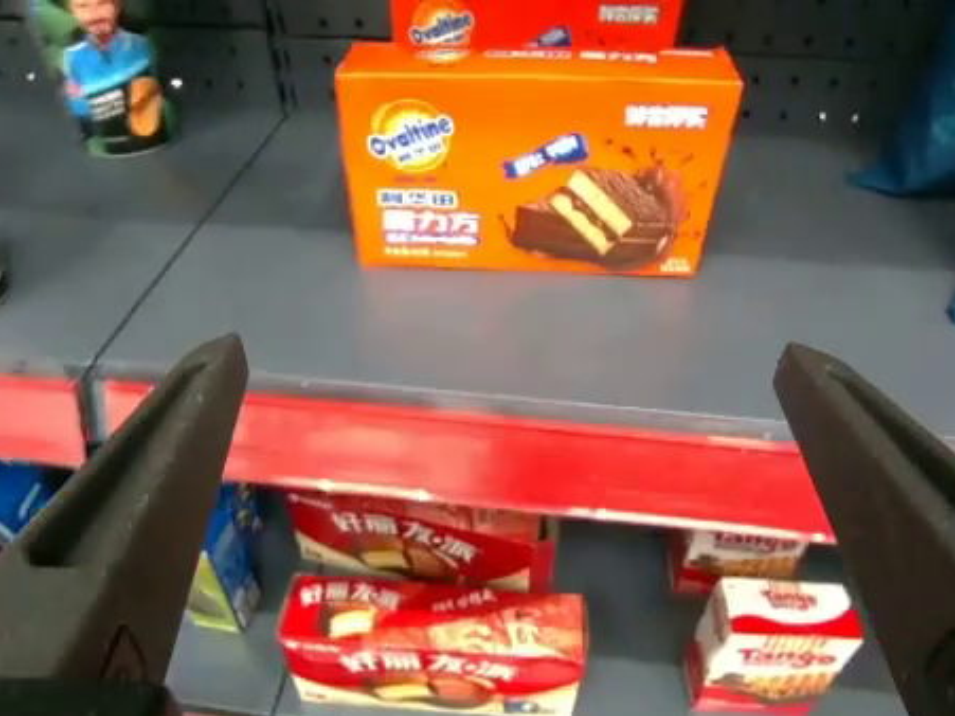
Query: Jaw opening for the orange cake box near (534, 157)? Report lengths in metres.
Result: 0.104
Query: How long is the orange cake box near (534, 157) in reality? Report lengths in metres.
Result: 0.175
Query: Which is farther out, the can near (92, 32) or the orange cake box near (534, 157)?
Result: can
